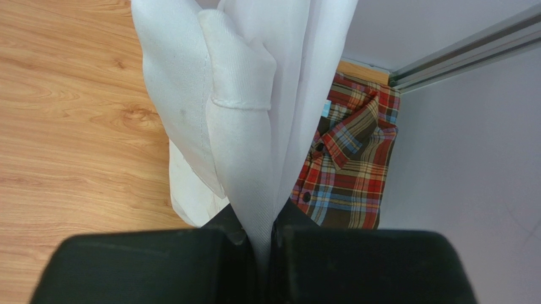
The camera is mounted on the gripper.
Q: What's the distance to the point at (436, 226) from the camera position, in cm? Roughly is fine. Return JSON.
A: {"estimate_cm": 35}
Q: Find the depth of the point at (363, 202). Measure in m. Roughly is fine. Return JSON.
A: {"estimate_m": 0.40}
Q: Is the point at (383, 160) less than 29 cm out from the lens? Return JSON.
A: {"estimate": false}
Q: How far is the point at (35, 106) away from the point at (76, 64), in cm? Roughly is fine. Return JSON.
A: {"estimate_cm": 7}
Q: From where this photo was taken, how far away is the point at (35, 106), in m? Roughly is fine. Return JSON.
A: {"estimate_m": 0.34}
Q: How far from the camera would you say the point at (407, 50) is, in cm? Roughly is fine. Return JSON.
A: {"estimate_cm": 38}
